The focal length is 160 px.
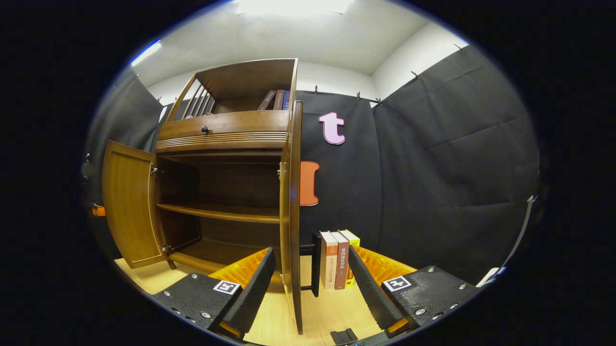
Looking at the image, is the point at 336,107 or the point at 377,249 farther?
the point at 336,107

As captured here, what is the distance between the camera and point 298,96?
3.720 feet

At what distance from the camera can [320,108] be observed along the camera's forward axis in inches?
44.52

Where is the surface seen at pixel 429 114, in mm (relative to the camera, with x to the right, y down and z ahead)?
(761, -445, 672)

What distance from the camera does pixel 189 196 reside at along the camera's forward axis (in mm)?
690

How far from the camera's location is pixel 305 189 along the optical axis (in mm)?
994

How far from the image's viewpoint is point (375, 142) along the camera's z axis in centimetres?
112.8

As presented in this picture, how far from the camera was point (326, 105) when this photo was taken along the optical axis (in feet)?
3.77

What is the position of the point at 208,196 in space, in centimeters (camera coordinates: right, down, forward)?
(-60.9, 13.9, 78.5)

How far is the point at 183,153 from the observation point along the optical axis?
1.417ft

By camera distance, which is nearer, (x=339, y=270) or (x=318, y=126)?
(x=339, y=270)

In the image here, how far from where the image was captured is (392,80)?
156.1 cm

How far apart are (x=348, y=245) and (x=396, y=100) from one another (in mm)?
1266

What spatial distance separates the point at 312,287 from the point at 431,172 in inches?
34.54

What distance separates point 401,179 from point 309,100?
3.237ft

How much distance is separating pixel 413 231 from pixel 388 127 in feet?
2.98

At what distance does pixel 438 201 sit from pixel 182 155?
47.83 inches

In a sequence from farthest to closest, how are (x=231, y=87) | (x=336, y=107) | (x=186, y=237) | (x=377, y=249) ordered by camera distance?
1. (x=336, y=107)
2. (x=377, y=249)
3. (x=231, y=87)
4. (x=186, y=237)

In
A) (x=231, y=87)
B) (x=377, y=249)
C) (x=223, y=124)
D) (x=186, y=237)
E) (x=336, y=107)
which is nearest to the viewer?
(x=223, y=124)

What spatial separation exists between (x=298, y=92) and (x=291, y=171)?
4.204 ft

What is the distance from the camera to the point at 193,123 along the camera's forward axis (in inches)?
17.42

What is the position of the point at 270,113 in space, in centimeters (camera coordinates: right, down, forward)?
(-13.3, -24.5, 47.5)

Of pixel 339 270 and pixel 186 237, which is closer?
pixel 339 270
